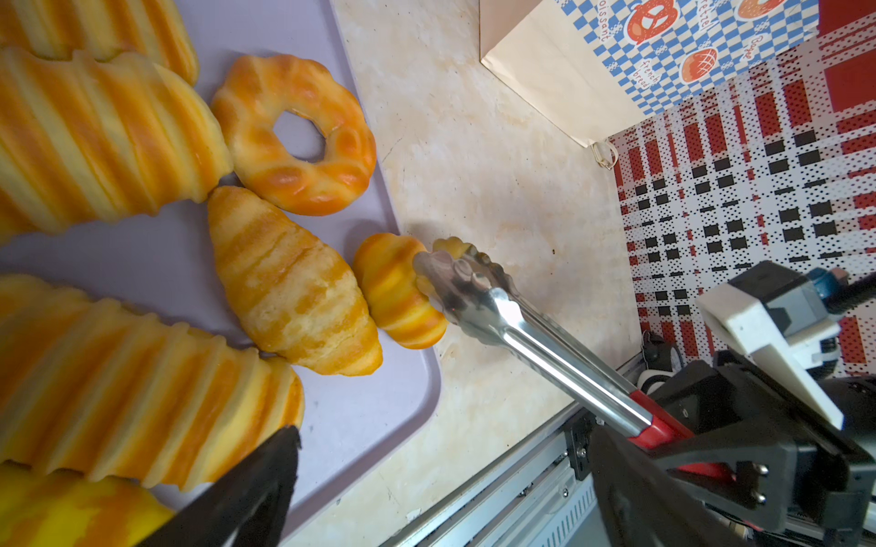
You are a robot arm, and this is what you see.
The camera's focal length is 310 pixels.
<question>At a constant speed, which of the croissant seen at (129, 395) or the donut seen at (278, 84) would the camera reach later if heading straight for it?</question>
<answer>The donut</answer>
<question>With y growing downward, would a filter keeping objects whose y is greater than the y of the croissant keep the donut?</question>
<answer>No</answer>
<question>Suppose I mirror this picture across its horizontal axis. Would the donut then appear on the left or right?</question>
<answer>Left</answer>
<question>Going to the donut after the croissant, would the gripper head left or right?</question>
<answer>Right</answer>
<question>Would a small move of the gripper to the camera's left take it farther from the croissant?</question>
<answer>No</answer>
